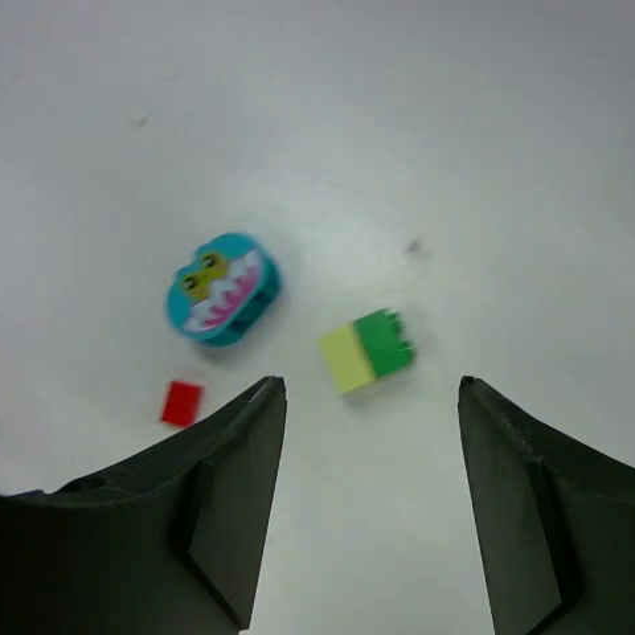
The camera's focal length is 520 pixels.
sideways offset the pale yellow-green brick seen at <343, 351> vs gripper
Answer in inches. 0.5 inches left.
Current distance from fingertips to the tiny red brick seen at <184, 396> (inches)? 6.8 inches.
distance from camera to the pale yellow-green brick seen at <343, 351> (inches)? 10.3 inches.
